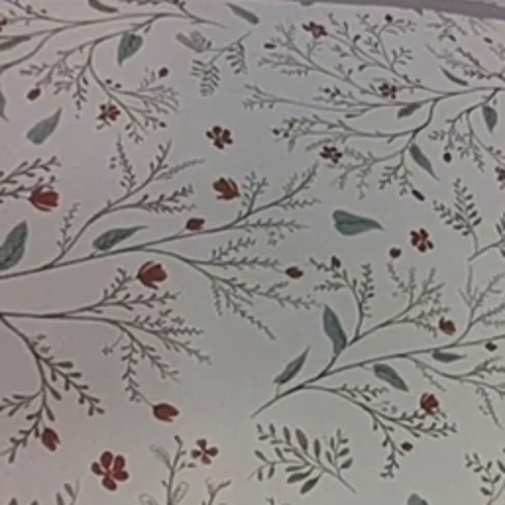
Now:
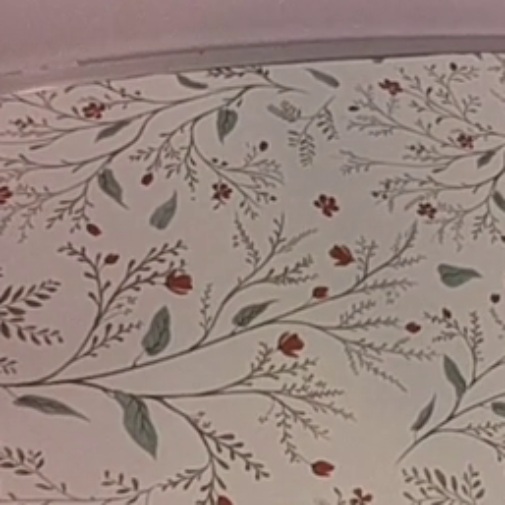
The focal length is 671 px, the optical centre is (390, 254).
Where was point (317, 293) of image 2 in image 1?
[191, 225]
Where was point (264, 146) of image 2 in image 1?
[164, 72]
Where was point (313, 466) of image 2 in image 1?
[155, 408]
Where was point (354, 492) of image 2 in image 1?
[198, 443]
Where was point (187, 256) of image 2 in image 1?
[59, 173]
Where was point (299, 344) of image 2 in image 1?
[161, 276]
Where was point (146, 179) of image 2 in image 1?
[32, 94]
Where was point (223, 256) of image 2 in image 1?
[96, 177]
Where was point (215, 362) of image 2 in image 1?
[66, 284]
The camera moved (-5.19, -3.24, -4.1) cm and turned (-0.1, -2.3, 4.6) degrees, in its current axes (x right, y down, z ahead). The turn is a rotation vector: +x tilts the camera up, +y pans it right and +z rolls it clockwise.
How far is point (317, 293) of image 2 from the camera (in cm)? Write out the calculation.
In image 1: (191, 225)
Lens distortion: too large to triangulate
Estimated depth ≈ 40.5 cm
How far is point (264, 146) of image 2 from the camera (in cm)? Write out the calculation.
In image 1: (164, 72)
Lens distortion: too large to triangulate
Estimated depth ≈ 45.4 cm
